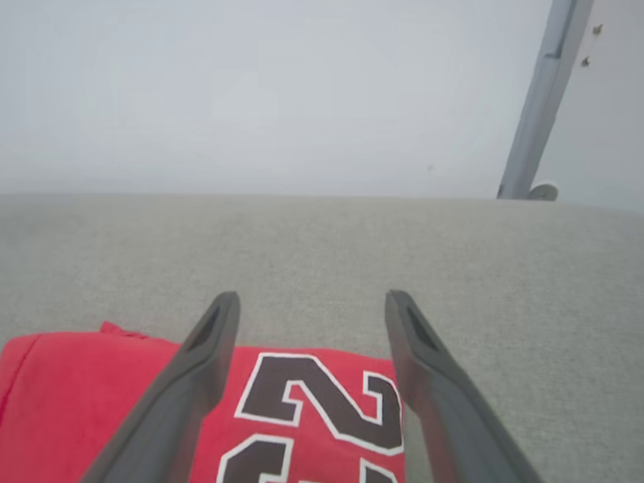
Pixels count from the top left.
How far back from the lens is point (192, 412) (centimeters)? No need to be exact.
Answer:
7 cm.
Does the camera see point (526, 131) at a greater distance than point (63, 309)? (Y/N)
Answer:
Y.
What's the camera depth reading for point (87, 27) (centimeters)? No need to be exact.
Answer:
48 cm.
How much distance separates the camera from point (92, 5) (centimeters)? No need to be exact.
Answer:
46 cm.
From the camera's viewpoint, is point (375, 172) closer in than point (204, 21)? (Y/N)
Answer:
N.
